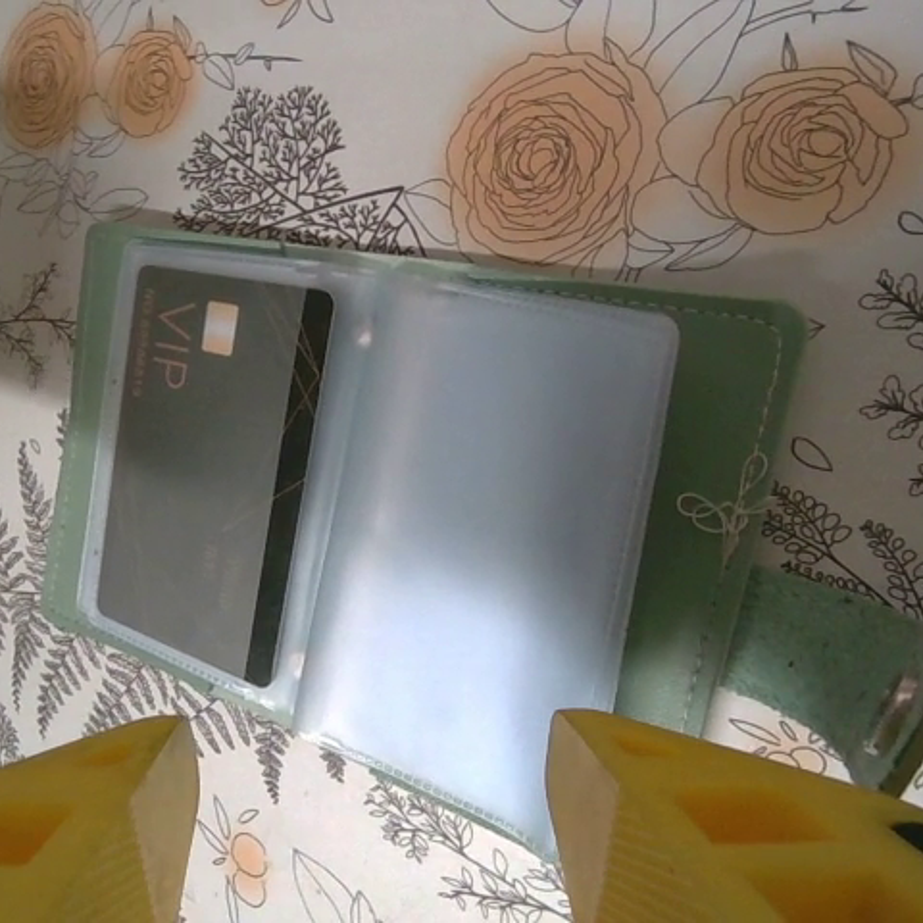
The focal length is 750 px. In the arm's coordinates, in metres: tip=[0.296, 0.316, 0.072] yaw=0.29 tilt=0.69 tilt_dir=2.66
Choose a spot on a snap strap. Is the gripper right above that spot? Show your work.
Snap strap: at (868, 683)
Going straight down, the gripper lands at: (518, 654)
Error right in the image ≈ 0.056 m
Error up in the image ≈ 0.001 m
Image right, in the arm's axes = (cos(yaw), sin(yaw)) = (cos(0.29), sin(0.29)) = (0.958, 0.286)
Image up, in the arm's axes = (-sin(yaw), cos(yaw)) = (-0.286, 0.958)
Move = error right · image right + error up · image up = 0.056 · (0.958, 0.286) + 0.001 · (-0.286, 0.958) = (0.053, 0.017) m
Goal = tip + move = (0.296, 0.316) + (0.053, 0.017) = (0.349, 0.333) m
Length of the move = √(0.053² + 0.017²) = 0.056 m
Lined up (within 0.02 m)? 0.056 ≥ 0.02, so no
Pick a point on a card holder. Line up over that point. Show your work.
Card holder: at (741, 441)
Going straight down, the gripper lands at: (518, 654)
Error right in the image ≈ 0.039 m
Error up in the image ≈ 0.039 m
Image right, in the arm's axes = (cos(yaw), sin(yaw)) = (cos(0.29), sin(0.29)) = (0.958, 0.286)
Image up, in the arm's axes = (-sin(yaw), cos(yaw)) = (-0.286, 0.958)
Move = error right · image right + error up · image up = 0.039 · (0.958, 0.286) + 0.039 · (-0.286, 0.958) = (0.026, 0.049) m
Goal = tip + move = (0.296, 0.316) + (0.026, 0.049) = (0.322, 0.365) m
Length of the move = √(0.026² + 0.049²) = 0.055 m
Lined up already (within 0.02 m)? 0.055 ≥ 0.02, so no
